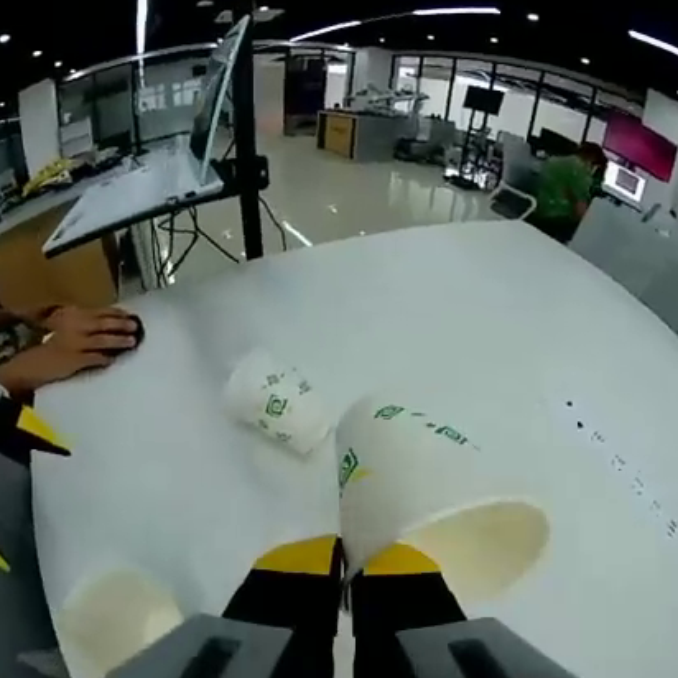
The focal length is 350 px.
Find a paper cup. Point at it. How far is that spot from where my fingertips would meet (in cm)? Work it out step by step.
Where the fingertips would meet: pixel (373, 510), depth ~ 12.8 cm
Paper cup: pixel (270, 397), depth ~ 28.3 cm
Forward = object depth - fingertip depth = 28.3 - 12.8 = 15.5 cm
Right of the fingertips ~ -7.3 cm
Down from the fingertips ~ -3.2 cm
Total distance = sqrt(forward**2 + right**2 + down**2) = sqrt(15.5**2 + (-7.3)**2 + (-3.2)**2) = 17.4 cm
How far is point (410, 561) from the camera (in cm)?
8.9
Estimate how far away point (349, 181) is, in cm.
316.9
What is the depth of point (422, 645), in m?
0.050
